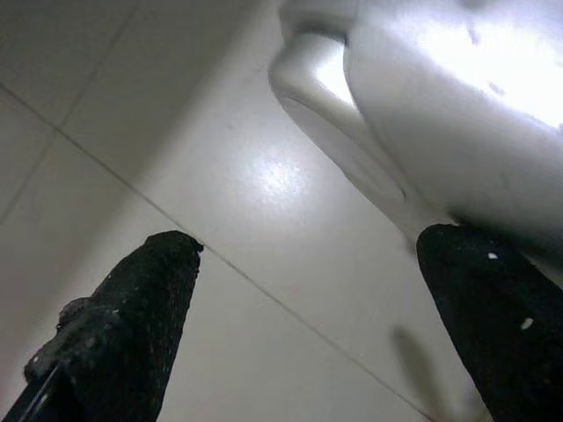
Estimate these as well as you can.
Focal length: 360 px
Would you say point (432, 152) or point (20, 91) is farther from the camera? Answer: Point (20, 91).
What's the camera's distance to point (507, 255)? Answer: Approximately 72 mm.
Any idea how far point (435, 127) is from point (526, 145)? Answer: Approximately 16 mm.
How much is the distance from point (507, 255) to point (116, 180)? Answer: Approximately 462 mm.
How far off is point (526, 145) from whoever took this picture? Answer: Approximately 63 mm.
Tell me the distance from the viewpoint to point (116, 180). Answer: Approximately 449 mm.
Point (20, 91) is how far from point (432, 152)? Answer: Approximately 622 mm.
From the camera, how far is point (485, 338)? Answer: Approximately 70 mm.
